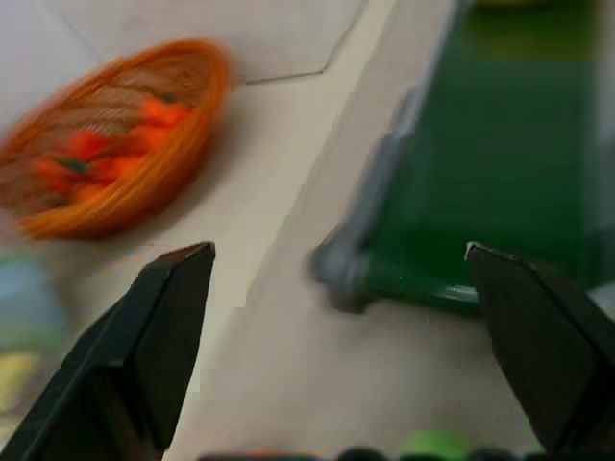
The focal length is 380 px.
Prompt: how far between the spot at (163,279) and the spot at (145,188)
(in cm)
Response: 22.6 cm.

Prompt: For this image, determine the depth of the spot at (252,311). (in cm)
Response: 21.6 cm.

Prompt: Which lies at the greater depth: the spot at (145,188) or the spot at (173,426)?
Response: The spot at (145,188).

Prompt: depth from camera for the spot at (496,287)
(in cm)
Response: 8.9 cm.

Prompt: Could you estimate how far the spot at (163,279) is from the camera, in cm?
Response: 7.2 cm.

